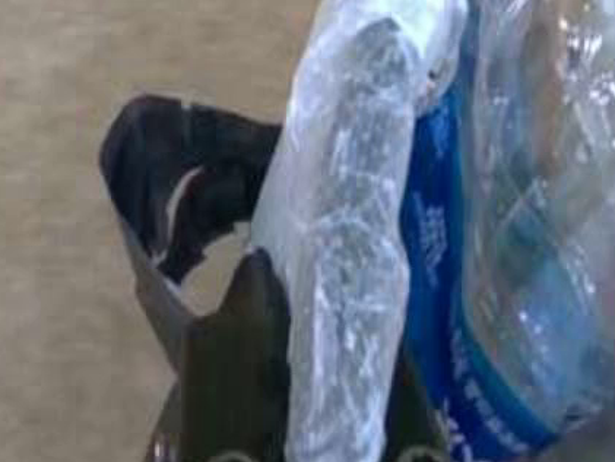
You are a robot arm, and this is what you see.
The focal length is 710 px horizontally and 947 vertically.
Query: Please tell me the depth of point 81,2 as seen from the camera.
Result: Approx. 41.6 cm.
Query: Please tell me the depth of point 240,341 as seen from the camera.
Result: Approx. 11.9 cm.
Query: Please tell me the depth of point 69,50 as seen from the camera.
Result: Approx. 40.7 cm.
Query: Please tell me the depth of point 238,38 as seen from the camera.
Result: Approx. 43.1 cm.
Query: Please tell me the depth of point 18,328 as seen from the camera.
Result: Approx. 36.1 cm.
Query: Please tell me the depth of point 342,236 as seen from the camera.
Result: Approx. 11.0 cm.
